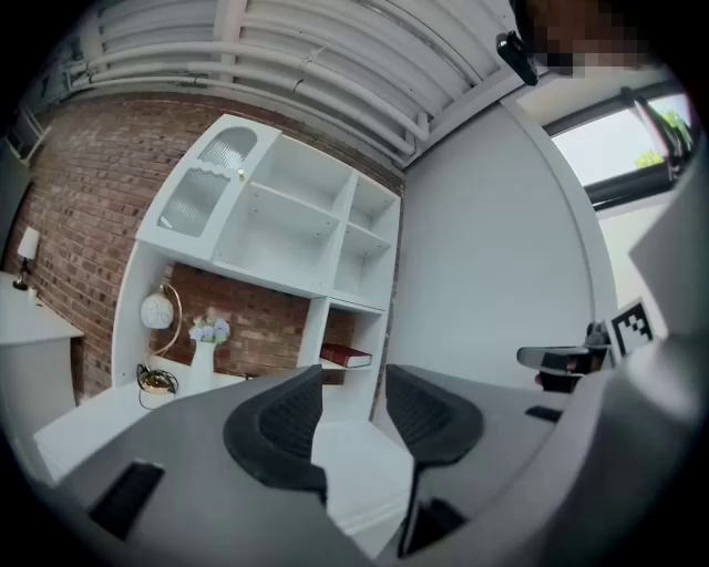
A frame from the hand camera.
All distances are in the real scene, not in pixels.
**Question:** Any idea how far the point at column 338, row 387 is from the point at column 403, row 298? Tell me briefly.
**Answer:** Around 69.0 cm, point to point.

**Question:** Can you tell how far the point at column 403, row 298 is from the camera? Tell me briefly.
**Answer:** I'd estimate 111.4 cm.

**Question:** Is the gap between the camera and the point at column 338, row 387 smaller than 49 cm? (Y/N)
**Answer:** N

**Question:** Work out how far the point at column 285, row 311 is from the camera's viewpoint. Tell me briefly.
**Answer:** It's 80.9 cm away.

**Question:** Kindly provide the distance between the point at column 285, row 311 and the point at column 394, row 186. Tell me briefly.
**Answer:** About 136.4 cm, straight-line.

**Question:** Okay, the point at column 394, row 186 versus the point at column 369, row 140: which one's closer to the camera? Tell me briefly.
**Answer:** The point at column 369, row 140, it seems.

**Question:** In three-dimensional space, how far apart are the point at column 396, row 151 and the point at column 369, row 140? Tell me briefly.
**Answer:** About 24.8 cm apart.

